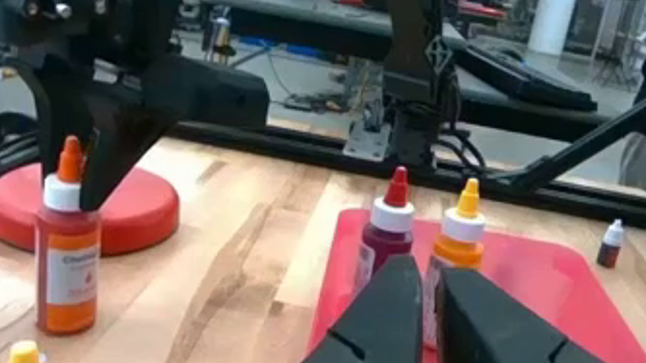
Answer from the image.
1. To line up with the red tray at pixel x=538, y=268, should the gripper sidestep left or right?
Right.
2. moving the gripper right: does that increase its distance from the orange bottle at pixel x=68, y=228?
Yep.
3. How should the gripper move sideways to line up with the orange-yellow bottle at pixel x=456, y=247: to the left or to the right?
Right.
